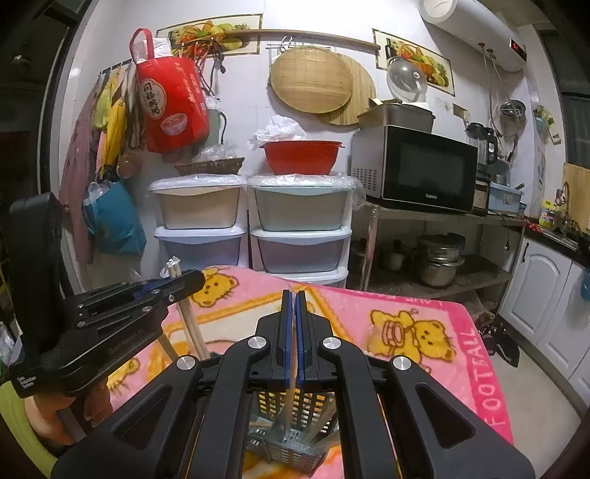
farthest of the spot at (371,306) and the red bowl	the red bowl
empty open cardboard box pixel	not in the image
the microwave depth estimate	662 mm
